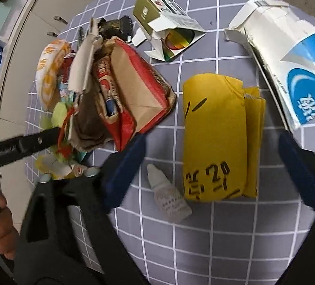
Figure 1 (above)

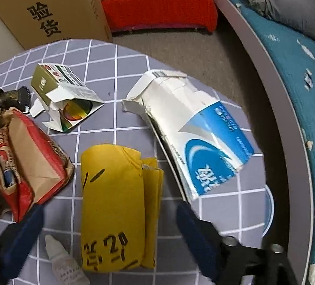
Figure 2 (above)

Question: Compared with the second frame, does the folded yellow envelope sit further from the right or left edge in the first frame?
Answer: left

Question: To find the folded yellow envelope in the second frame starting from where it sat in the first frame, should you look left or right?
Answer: left

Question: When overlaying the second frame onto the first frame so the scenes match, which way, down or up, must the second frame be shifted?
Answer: up

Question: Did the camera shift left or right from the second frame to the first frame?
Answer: left

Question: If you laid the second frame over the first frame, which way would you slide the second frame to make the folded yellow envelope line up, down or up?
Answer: up

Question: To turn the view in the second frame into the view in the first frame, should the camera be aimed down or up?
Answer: down

